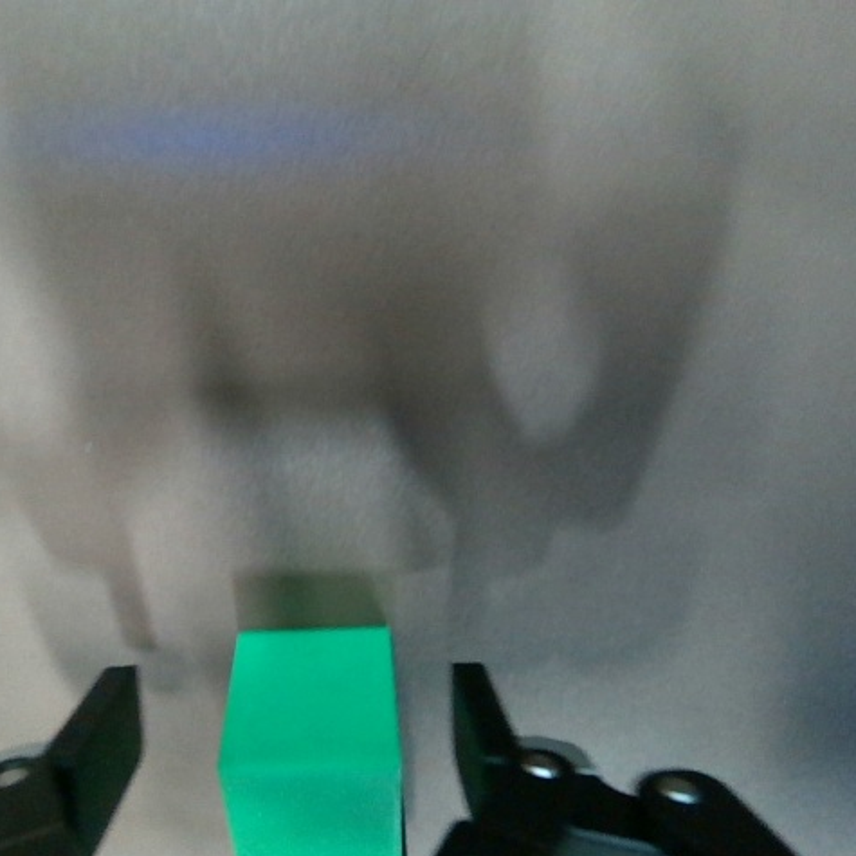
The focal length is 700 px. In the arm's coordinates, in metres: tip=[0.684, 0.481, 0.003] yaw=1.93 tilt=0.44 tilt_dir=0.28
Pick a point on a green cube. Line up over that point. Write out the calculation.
Green cube: pixel (310, 743)
Spot straight below the gripper: (295, 689)
Gap right in the picture ≈ 0.006 m
Gap up in the picture ≈ 0.020 m, ignoring height (the point only appears below the landing spot because of the viewpoint)
Picture right, in the arm's axes = (cos(yaw), sin(yaw)) = (cos(1.93), sin(1.93)) = (-0.352, 0.936)
Picture up, in the arm's axes = (-sin(yaw), cos(yaw)) = (-0.936, -0.352)
Move = gap right * picture right + gap up * picture up = 0.006 * (-0.352, 0.936) + 0.020 * (-0.936, -0.352) = (-0.021, -0.001) m
New position = tip + move = (0.684, 0.481) + (-0.021, -0.001) = (0.663, 0.480) m
Length of the move = sqrt((-0.021)^2 + (-0.001)^2) = 0.021 m
Lined up before the move (within 0.02 m)? 0.021 >= 0.02, so no
